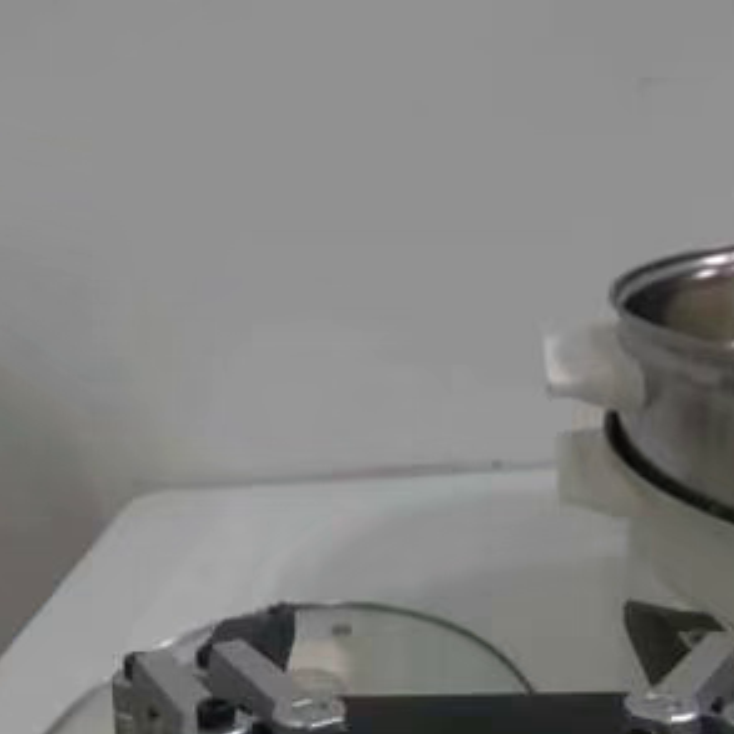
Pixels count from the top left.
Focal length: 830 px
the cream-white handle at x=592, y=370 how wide About 4.4 cm.
